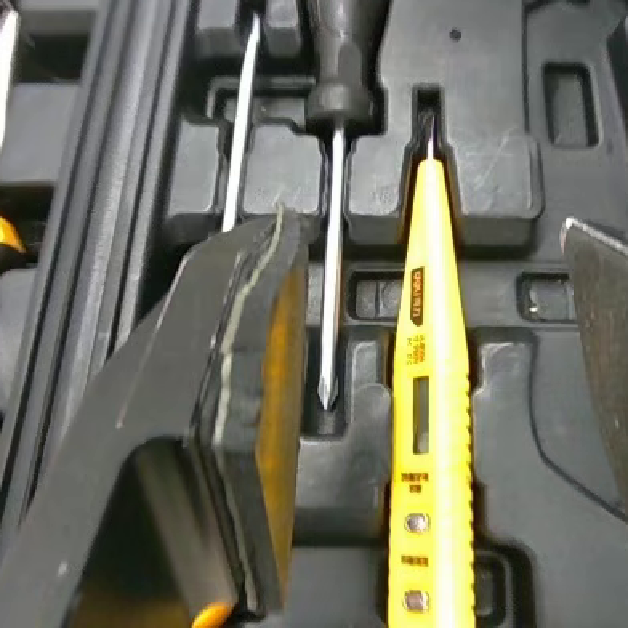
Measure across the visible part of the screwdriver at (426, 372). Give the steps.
Real size ≈ 1.7 cm
Edges: (393, 373), (469, 372)
Size in pixels = √((469 − 393)² + (373 − 372)²) = 76 px
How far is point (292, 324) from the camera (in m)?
0.080
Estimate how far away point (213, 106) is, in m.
0.181
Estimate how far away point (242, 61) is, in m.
0.179
